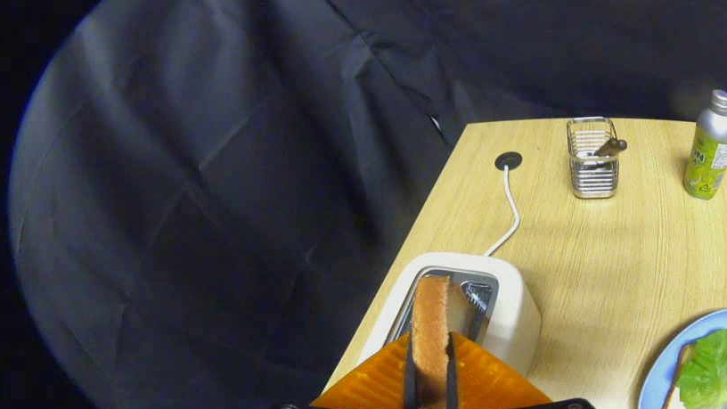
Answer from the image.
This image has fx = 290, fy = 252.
viewer distance to the spot at pixel column 491, row 61 (cm) ... 64.3
the white toaster at column 509, row 305-the black grommet at column 508, row 160 closer to camera ... white toaster
more distant of the spot at pixel column 280, row 251 / the spot at pixel column 656, row 254 ... spot at pixel column 280, row 251
estimated depth of the spot at pixel column 251, row 51 (cm) ... 61.6
closest to lens, the wooden table at column 620, row 260 or the spot at pixel column 305, row 209 ... wooden table at column 620, row 260
the spot at pixel column 660, row 327 z distance from camera (cm) ... 17.1
range to the spot at pixel column 611, row 301 (cm) ... 24.1
